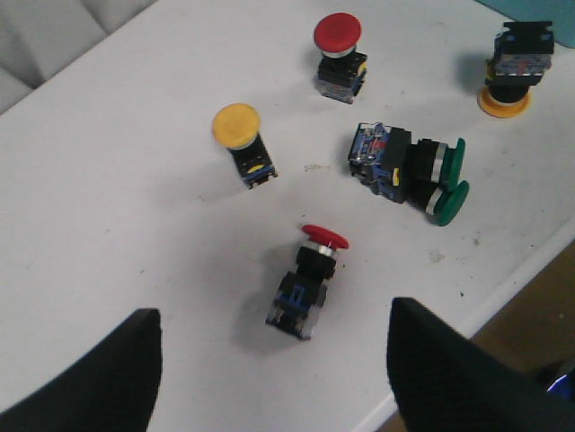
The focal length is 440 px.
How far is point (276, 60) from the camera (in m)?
0.44
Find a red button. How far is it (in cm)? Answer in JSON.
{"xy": [338, 31], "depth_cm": 33.5}
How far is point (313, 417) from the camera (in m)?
0.31
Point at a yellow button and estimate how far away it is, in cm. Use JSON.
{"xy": [236, 121], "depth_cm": 31.9}
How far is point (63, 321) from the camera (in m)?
0.37
